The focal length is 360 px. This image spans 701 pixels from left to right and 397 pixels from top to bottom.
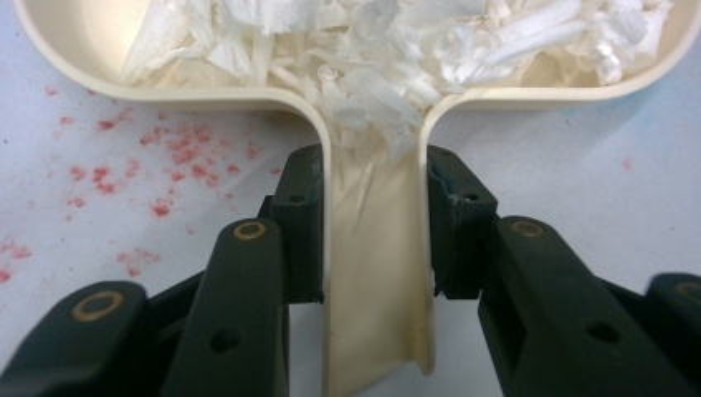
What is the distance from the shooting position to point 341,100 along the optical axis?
8.8 centimetres

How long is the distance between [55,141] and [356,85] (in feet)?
0.314

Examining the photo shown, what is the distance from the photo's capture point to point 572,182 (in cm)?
11.6

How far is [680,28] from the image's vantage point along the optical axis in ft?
0.304

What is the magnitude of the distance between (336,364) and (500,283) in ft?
0.156

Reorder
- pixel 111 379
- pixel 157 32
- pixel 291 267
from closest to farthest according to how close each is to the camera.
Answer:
pixel 111 379 → pixel 291 267 → pixel 157 32

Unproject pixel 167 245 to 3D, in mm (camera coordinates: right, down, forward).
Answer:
(-57, 15, 112)

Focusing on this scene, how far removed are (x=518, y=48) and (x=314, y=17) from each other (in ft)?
0.167

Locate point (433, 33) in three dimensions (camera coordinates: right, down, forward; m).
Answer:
(0.020, -0.040, 0.086)

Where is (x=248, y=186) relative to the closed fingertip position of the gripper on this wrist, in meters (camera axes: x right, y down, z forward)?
(-0.037, 0.001, 0.005)

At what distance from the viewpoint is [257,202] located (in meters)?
0.113

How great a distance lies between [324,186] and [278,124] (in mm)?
37

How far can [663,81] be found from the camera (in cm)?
11.6

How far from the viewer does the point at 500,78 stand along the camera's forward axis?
0.092 m

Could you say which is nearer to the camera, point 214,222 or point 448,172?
point 448,172

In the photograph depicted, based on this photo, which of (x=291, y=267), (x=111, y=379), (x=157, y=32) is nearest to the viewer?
(x=111, y=379)

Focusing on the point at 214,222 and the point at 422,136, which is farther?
the point at 214,222

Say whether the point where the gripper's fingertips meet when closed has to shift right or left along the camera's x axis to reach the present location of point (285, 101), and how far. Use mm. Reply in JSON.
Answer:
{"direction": "left", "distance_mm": 20}

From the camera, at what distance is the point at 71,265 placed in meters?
0.111

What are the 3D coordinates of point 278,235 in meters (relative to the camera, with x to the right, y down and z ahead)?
(-0.014, 0.007, 0.068)

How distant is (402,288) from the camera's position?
98 millimetres

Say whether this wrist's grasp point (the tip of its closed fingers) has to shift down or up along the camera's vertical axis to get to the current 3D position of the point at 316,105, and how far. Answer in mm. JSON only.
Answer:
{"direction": "up", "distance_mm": 19}

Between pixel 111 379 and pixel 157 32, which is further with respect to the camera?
pixel 157 32

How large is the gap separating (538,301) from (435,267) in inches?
1.26

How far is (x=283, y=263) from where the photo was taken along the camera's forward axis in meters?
0.065

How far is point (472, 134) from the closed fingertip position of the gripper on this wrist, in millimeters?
38

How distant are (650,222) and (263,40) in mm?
133
